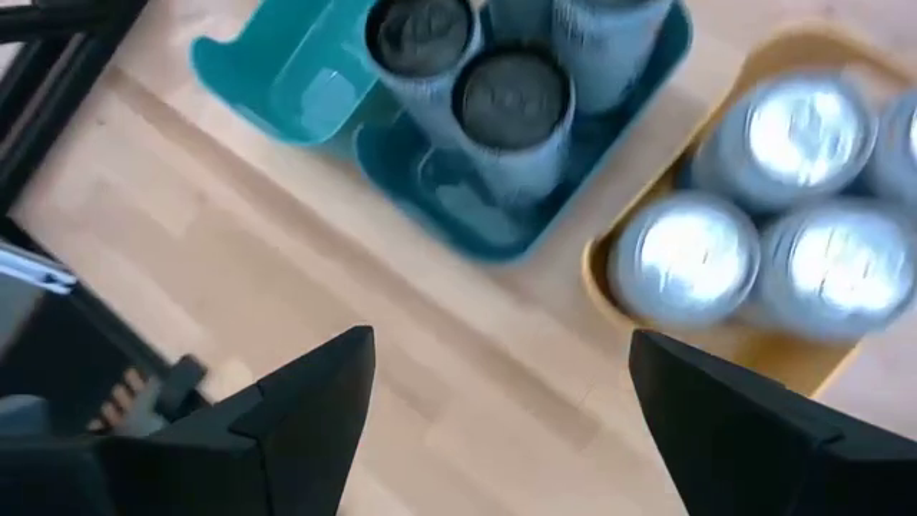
### If this photo were flipped upside down, would the silver can at x=685, y=252 appear above the shiny silver-blue soda can at x=603, y=29?
(A) yes (B) no
(A) yes

### Is the shiny silver-blue soda can at x=603, y=29 closer to the image's right edge than to its left edge?
(A) yes (B) no
(A) yes

